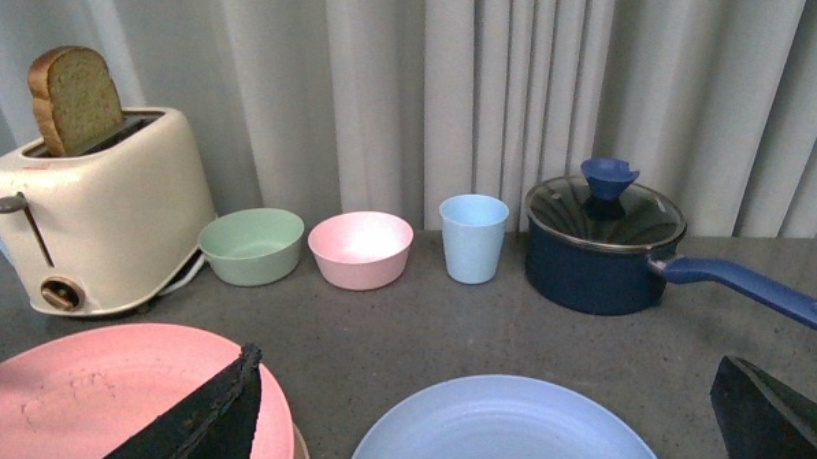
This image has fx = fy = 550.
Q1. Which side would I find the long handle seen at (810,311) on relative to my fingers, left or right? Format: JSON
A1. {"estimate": "right"}

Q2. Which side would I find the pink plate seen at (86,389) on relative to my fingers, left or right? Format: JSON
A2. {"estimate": "left"}

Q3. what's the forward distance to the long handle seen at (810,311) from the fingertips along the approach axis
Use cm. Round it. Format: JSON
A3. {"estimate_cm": 27}

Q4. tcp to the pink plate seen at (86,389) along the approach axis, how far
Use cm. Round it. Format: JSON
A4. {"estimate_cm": 22}

